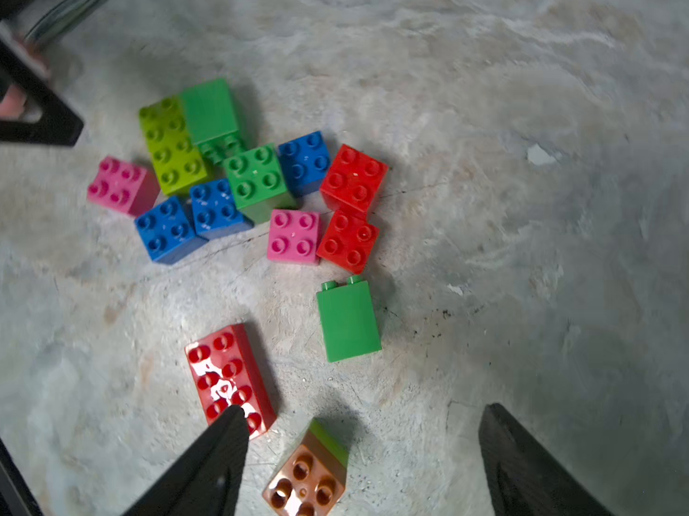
wrist camera vertical offset from the tool axis to the orange brick
(a) down 9 centimetres
(b) up 9 centimetres
a
How far must the end effector move forward until its tips are level with the orange brick? Round it.
3 centimetres
how much left or right till im lined up with the orange brick
(a) left 3 centimetres
(b) right 3 centimetres
a
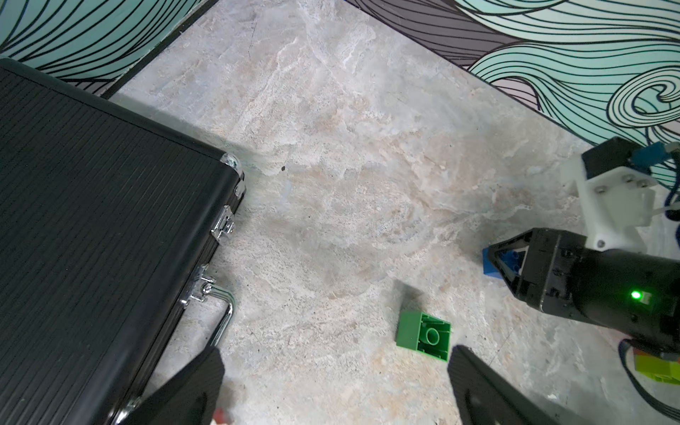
How far must the end effector move forward until its tips are level with the dark green brick seen at (422, 334)?
(a) 15 centimetres
(b) 9 centimetres
b
how much left or right till im lined up with the dark green brick seen at (422, 334)
(a) right 8 centimetres
(b) left 8 centimetres
a
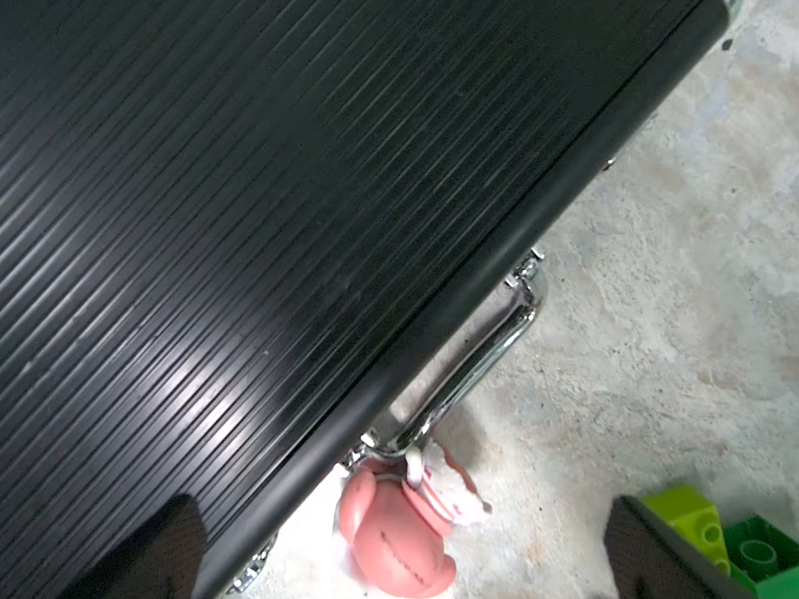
How far must the end effector move forward until its tips are level with the ribbed black case seen at (197, 173)?
(a) 2 centimetres
(b) 6 centimetres
(c) 3 centimetres
b
how much left or right till im lined up with the ribbed black case seen at (197, 173)
(a) left 6 centimetres
(b) right 6 centimetres
a
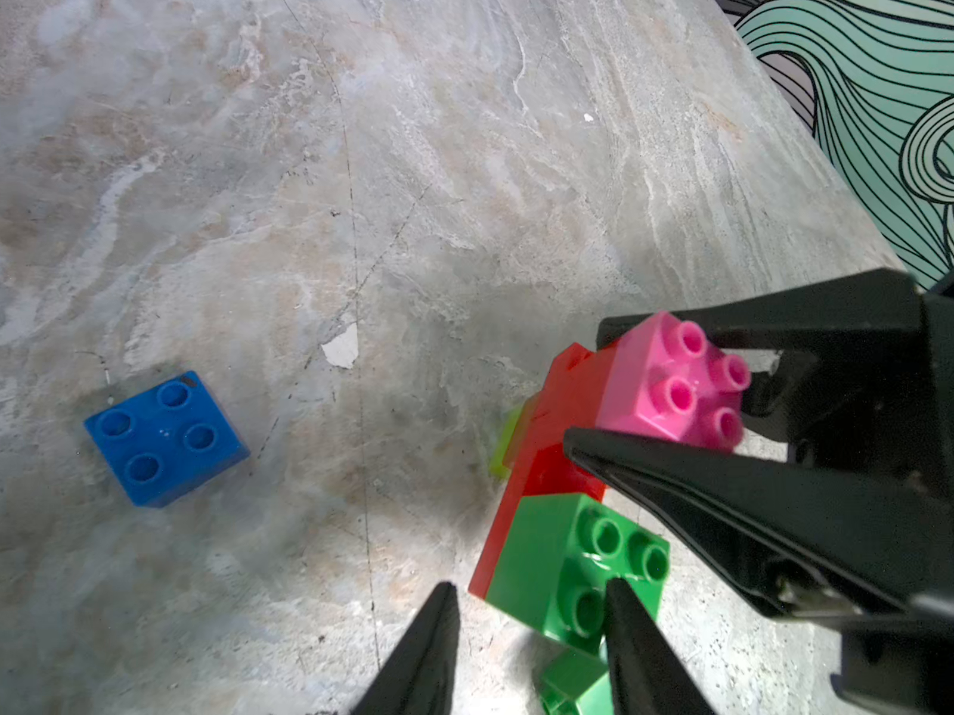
How far must the end effector move forward until its tips are level with the loose blue brick seen at (163, 436)?
(a) 3 centimetres
(b) 5 centimetres
(c) 8 centimetres
b
how much left or right till im lined up with the loose blue brick seen at (163, 436)
(a) right 12 centimetres
(b) left 12 centimetres
b
